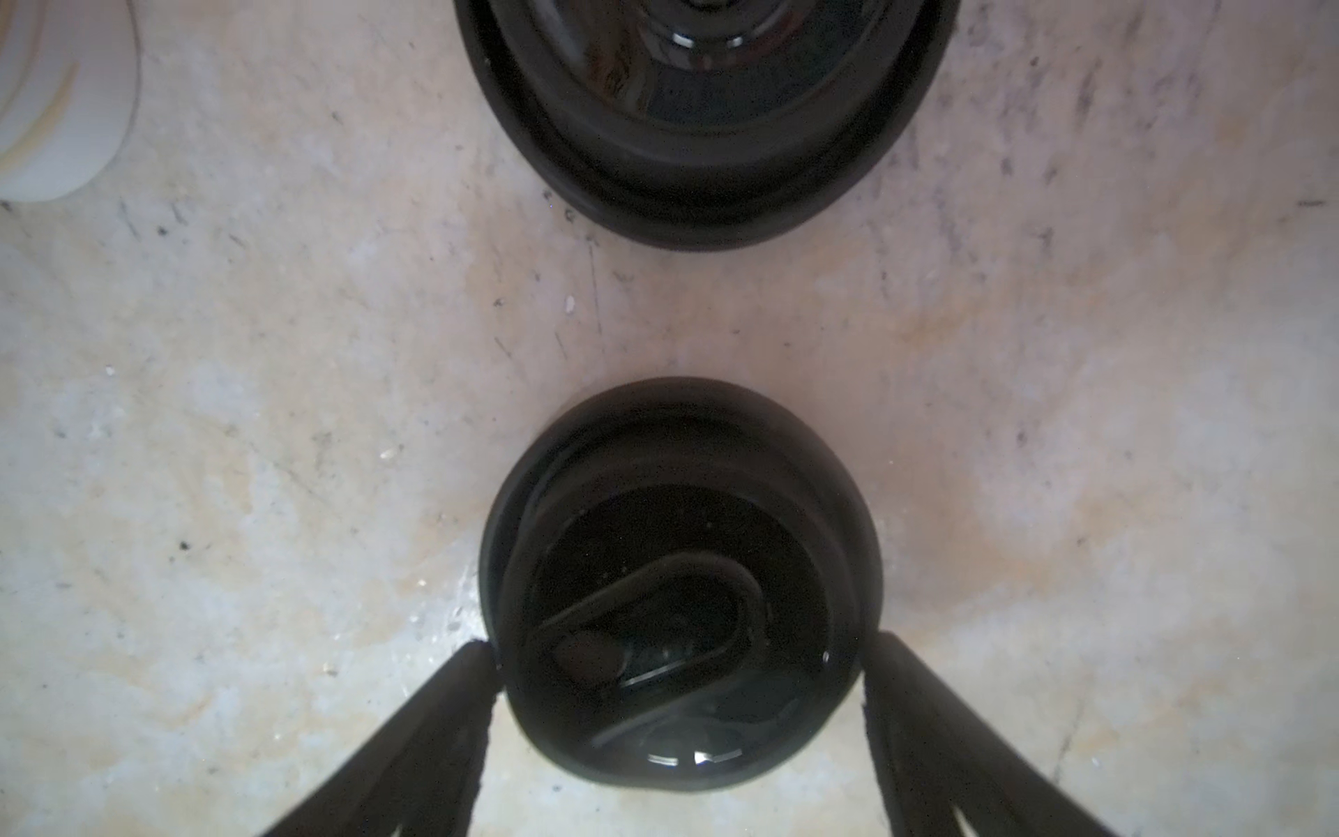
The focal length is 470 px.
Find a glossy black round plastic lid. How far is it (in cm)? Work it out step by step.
Location: (690, 649)
Edges: (492, 640), (871, 527)
Apparent span = √((871 - 492)² + (640 - 527)²) = 395 px
Real span ≈ 8.4 cm
Distance = focal length · real span / apparent span = 470 · 8.4 / 395 = 10.0 cm
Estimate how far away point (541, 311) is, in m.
0.102
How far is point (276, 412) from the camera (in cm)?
10.8
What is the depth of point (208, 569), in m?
0.116
